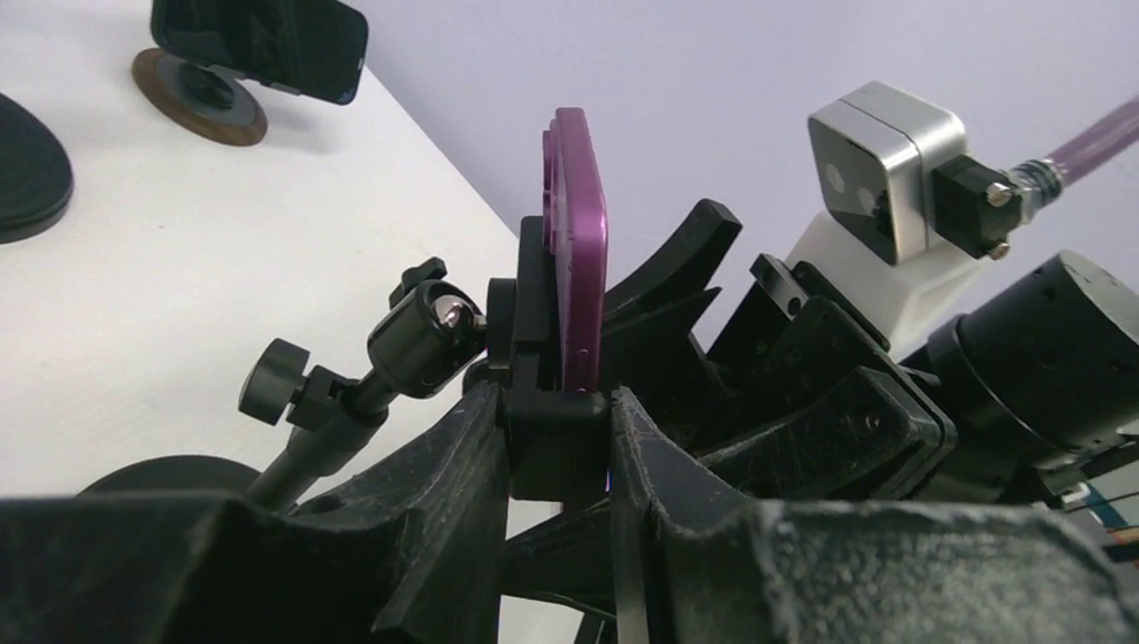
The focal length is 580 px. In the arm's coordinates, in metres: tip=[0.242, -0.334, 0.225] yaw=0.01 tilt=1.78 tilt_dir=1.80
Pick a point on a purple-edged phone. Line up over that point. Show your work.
Purple-edged phone: pixel (575, 222)
Spot straight below the gripper: (558, 393)
Offset right in the image ~ -0.031 m, after correcting for the viewing angle (in raw pixels, the point is right of the landing spot)
Offset up in the image ~ -0.004 m
Image right, in the arm's axes = (cos(yaw), sin(yaw)) = (cos(0.01), sin(0.01)) = (1.000, 0.010)
Image up, in the arm's axes = (-sin(yaw), cos(yaw)) = (-0.010, 1.000)
Move = offset right * image right + offset up * image up = -0.031 * (1.000, 0.010) + (-0.004) * (-0.010, 1.000) = (-0.031, -0.004) m
Goal = tip + move = (0.242, -0.334) + (-0.031, -0.004) = (0.211, -0.338) m
Length of the move = sqrt((-0.031)**2 + (-0.004)**2) = 0.031 m
Lined up before moving (within 0.02 m)? 0.031 >= 0.02, so no
